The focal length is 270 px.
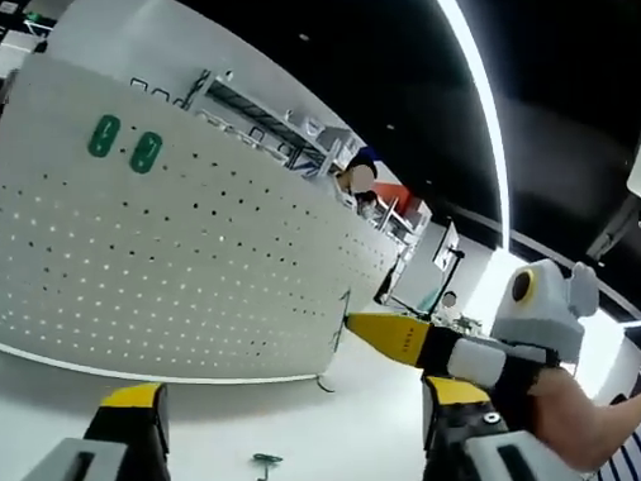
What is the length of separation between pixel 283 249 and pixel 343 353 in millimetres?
573

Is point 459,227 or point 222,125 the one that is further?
point 459,227

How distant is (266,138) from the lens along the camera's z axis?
2.943 meters

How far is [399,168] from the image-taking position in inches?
171.46

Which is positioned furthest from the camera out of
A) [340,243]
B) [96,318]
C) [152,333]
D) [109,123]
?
[340,243]

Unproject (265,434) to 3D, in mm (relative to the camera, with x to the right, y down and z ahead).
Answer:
(-81, 309, 337)

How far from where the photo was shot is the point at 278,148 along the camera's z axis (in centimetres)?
309.8

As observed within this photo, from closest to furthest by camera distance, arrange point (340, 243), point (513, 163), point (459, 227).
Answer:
point (340, 243), point (513, 163), point (459, 227)

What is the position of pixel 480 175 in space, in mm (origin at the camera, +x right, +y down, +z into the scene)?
(2367, -982, 3343)

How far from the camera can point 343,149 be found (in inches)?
119.60

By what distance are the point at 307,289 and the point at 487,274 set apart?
569.5cm

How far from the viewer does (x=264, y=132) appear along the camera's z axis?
9.469 ft

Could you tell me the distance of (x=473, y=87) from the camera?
195.0 cm

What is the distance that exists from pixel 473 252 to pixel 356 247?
573.6cm

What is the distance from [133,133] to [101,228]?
107mm

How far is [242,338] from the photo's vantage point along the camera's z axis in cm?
39.9

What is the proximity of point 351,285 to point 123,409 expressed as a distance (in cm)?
48.5

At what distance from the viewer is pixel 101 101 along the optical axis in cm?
16.9

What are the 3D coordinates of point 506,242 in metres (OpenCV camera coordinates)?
(3.628, -0.032, 4.295)

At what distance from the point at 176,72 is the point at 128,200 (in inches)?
106.56

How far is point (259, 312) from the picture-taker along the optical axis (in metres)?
0.399

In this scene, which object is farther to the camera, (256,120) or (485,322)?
(485,322)

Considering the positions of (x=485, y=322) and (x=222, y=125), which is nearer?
(x=222, y=125)
